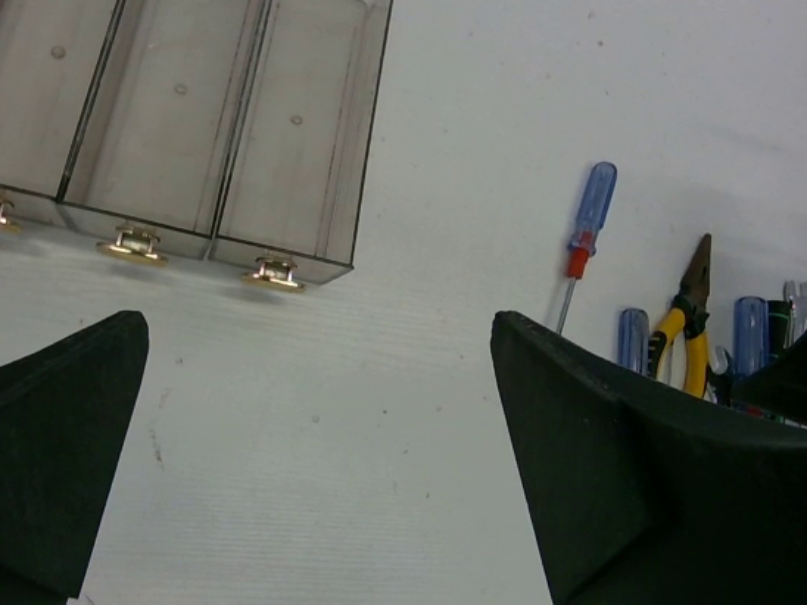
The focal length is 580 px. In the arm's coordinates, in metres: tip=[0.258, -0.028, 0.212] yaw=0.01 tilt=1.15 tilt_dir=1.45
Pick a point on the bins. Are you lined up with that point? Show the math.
Bins: pixel (367, 105)
Going straight down, the gripper lands at: (228, 368)
Error right in the picture ≈ 0.077 m
Error up in the picture ≈ 0.165 m
Picture right, in the arm's axes = (cos(yaw), sin(yaw)) = (cos(0.01), sin(0.01)) = (1.000, 0.010)
Picture up, in the arm's axes = (-sin(yaw), cos(yaw)) = (-0.010, 1.000)
Move = error right × picture right + error up × picture up = 0.077 × (1.000, 0.010) + 0.165 × (-0.010, 1.000) = (0.075, 0.166) m
Target = tip + move = (0.258, -0.028) + (0.075, 0.166) = (0.333, 0.138) m
Distance to move = √(0.075² + 0.166²) = 0.182 m
Lined up (within 0.02 m)? 0.182 ≥ 0.02, so no
